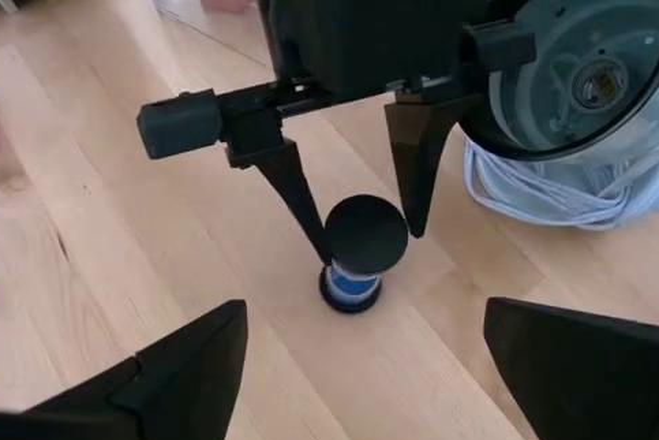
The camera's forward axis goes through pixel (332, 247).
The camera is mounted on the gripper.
Prompt: Could you estimate how far the black round disc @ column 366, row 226 is from the gripper's fingertips in each direction? Please give signed x, y, z in m, where the axes are x forward, y right, z up.
Response: (0.129, 0.008, 0.029)

